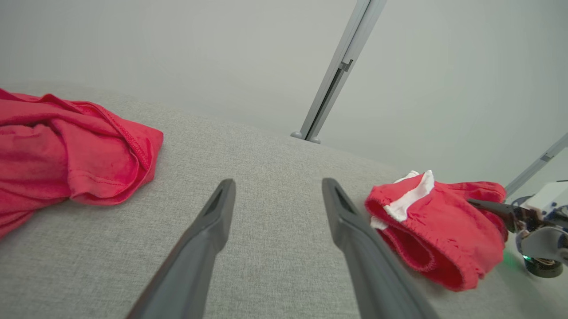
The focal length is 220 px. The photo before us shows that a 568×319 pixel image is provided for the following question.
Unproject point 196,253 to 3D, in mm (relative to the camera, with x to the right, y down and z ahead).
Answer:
(-27, 26, 67)

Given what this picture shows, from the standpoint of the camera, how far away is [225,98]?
25.97 inches

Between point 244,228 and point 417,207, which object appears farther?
point 417,207

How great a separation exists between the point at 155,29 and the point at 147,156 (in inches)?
20.37

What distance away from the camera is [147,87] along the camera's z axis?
2.039 ft

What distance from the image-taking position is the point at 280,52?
1.954 ft

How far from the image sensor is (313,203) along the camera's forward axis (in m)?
0.254

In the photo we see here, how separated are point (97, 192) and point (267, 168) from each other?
0.173 meters

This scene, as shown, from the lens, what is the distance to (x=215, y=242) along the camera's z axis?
0.254ft

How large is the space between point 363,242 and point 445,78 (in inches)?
32.47

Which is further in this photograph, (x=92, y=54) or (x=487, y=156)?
(x=487, y=156)

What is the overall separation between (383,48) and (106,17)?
2.378 feet

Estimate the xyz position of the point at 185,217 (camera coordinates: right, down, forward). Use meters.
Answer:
(-0.085, 0.042, 0.184)

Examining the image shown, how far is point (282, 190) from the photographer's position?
0.255m

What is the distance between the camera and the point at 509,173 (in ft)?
3.067

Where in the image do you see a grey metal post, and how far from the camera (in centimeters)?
(337, 75), 66.1 centimeters

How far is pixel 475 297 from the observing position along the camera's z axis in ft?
0.739

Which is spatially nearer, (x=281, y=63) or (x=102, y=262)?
(x=102, y=262)
